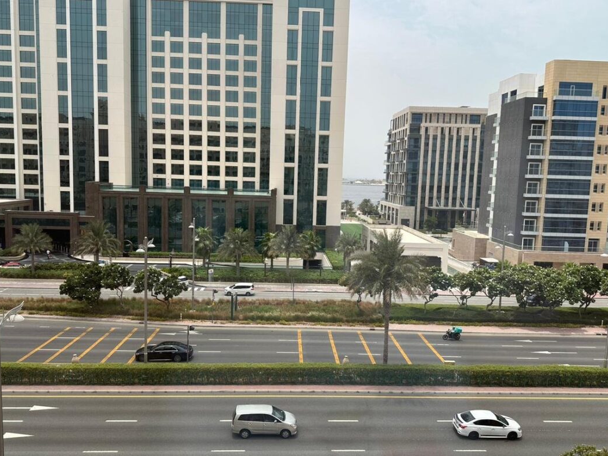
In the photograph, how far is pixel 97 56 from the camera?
2884 inches

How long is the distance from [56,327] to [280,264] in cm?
3520

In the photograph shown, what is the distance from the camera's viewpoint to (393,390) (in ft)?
82.5

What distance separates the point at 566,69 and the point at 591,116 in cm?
715

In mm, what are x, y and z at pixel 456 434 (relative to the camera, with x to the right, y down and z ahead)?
(6697, 9110, 20666)

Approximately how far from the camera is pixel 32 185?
254ft

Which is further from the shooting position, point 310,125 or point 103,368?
point 310,125

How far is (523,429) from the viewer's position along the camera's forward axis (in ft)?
70.0

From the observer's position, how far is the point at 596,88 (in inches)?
2453

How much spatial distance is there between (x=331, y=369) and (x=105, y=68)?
219 feet

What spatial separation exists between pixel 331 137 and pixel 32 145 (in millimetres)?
49569

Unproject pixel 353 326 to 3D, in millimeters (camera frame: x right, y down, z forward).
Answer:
(4179, 8383, 39652)

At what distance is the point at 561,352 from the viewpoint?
3441 centimetres

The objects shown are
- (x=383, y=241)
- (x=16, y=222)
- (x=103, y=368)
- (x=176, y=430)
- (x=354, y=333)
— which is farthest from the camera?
(x=16, y=222)

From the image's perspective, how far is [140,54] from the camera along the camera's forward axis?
7779cm

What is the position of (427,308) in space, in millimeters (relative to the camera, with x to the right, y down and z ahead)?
(11830, 7732, 44865)

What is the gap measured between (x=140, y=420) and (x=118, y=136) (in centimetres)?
6291

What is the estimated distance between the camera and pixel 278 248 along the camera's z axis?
55.0 meters

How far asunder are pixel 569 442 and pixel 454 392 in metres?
6.02

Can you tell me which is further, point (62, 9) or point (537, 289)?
point (62, 9)

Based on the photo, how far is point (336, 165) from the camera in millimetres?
75618

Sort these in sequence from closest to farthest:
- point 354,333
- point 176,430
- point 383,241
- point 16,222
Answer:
point 176,430
point 383,241
point 354,333
point 16,222

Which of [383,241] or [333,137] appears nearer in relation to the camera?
[383,241]
